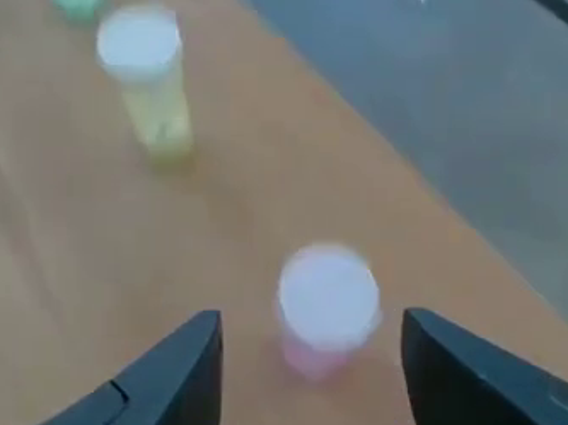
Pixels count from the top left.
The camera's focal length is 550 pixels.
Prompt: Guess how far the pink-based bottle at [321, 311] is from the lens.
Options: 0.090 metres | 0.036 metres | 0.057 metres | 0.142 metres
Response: 0.142 metres

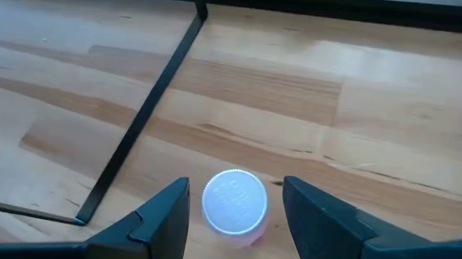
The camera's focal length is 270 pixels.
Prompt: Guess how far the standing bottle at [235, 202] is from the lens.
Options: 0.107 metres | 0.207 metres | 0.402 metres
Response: 0.107 metres

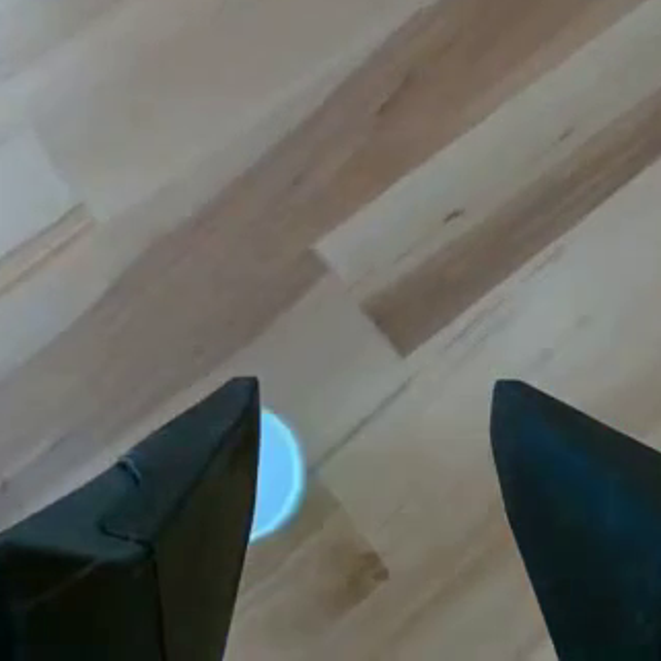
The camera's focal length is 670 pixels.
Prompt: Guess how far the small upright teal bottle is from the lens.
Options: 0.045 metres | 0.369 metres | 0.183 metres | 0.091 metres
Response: 0.183 metres

